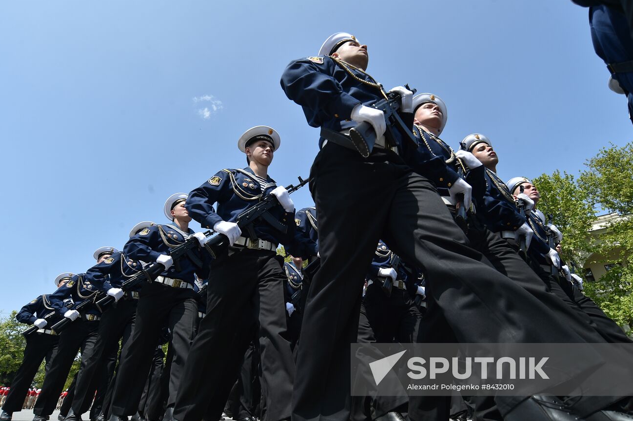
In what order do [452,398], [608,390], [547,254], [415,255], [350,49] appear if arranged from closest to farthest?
1. [608,390]
2. [415,255]
3. [350,49]
4. [452,398]
5. [547,254]

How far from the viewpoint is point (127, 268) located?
790cm

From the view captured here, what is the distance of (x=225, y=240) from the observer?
434 centimetres

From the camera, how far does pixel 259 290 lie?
388 cm

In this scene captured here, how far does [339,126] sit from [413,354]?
1.49 m

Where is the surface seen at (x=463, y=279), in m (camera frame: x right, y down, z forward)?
(0.58, 0.27, 1.83)

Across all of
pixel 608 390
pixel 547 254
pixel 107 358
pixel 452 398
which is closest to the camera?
pixel 608 390

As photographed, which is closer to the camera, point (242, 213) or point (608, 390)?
point (608, 390)

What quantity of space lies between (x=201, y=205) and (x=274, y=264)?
1078 mm

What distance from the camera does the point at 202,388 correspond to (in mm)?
3862

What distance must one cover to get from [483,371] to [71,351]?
8510 millimetres

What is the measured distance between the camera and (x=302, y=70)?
2667 mm

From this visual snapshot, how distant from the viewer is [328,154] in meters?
2.61

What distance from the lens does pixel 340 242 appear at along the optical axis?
2.37 metres

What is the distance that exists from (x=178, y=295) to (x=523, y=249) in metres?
3.90

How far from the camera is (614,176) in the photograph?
26.3m

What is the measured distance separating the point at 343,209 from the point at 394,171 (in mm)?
332

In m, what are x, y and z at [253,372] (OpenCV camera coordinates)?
(-1.09, 2.78, 8.06)

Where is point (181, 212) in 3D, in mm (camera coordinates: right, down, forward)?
(-1988, 25, 6938)

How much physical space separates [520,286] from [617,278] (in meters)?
25.1

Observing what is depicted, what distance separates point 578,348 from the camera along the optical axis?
1.58 m

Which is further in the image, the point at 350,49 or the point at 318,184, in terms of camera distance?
the point at 350,49

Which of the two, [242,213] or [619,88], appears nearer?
[619,88]
